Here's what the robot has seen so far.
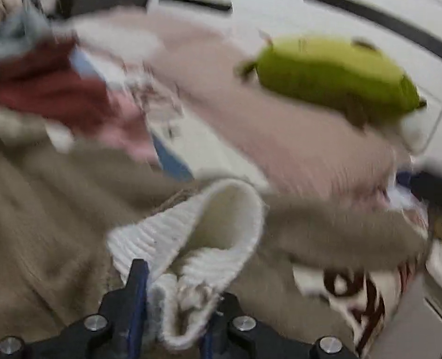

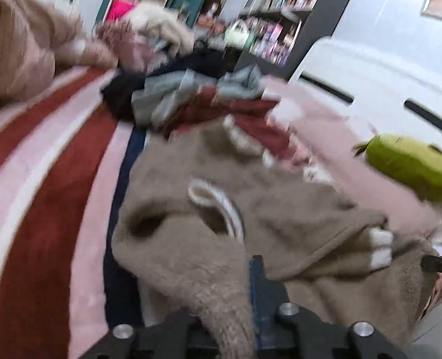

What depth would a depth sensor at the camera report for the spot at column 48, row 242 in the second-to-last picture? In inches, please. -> It's about 7.2 inches away.
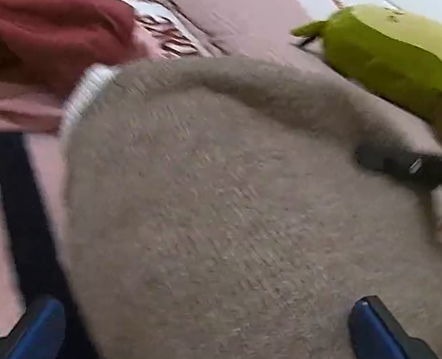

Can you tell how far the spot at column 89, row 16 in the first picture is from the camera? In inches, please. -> Close to 45.5 inches.
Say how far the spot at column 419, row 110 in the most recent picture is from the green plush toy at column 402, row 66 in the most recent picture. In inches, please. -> About 2.8 inches.
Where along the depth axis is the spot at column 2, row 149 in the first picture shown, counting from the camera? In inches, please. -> Somewhere near 9.6 inches.
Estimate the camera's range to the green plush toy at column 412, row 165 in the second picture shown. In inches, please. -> It's 22.1 inches away.
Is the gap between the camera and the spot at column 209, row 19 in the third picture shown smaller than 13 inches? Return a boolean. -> False
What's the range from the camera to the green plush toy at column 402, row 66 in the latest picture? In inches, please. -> That's 19.4 inches.
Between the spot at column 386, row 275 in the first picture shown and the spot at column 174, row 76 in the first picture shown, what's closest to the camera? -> The spot at column 386, row 275 in the first picture shown sits closer.
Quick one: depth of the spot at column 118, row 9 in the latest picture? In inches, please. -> Its depth is about 11.5 inches.
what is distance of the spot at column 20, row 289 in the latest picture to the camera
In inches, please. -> It's about 6.8 inches away.
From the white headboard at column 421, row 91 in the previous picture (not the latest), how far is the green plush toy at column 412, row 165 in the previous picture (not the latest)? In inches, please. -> I'd say 20.9 inches.
